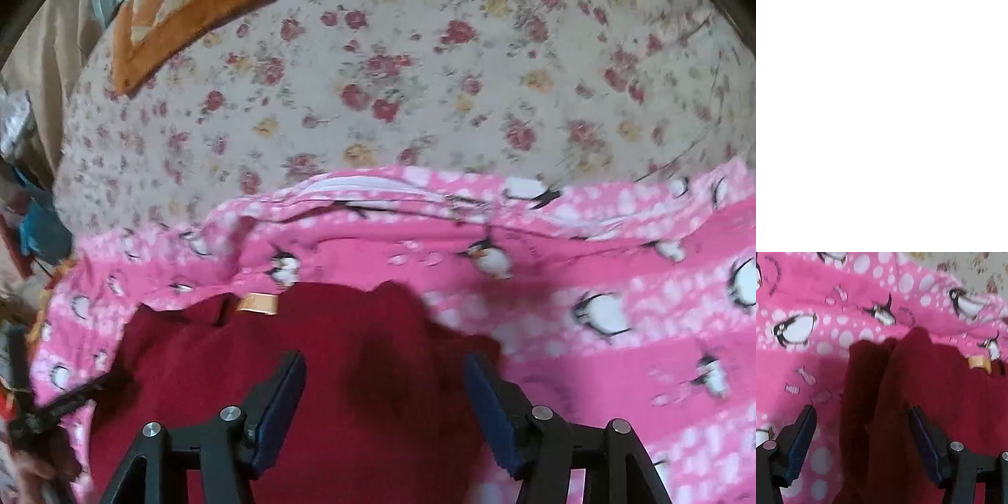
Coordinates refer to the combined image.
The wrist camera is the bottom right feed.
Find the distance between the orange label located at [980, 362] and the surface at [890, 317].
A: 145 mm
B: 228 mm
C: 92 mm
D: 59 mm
A
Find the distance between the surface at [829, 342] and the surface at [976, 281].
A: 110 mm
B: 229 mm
B
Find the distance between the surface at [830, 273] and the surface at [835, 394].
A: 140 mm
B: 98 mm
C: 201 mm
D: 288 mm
A
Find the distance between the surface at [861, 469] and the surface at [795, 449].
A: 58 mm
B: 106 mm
A
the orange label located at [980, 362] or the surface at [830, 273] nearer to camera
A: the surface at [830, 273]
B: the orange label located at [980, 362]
A
